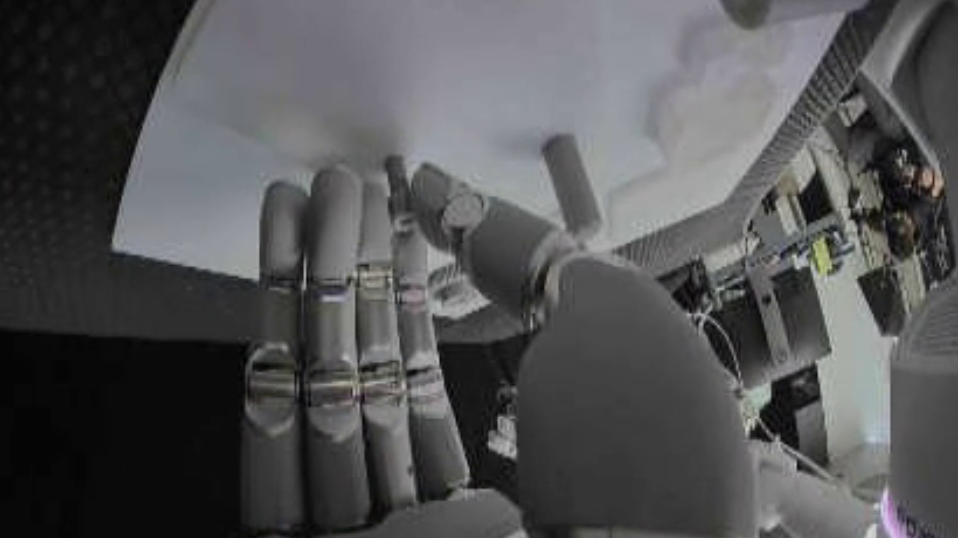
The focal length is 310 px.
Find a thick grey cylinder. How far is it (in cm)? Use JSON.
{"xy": [575, 197], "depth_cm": 12.4}
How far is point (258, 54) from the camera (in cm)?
6.6
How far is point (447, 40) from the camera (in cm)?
8.4
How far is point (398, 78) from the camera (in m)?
0.091
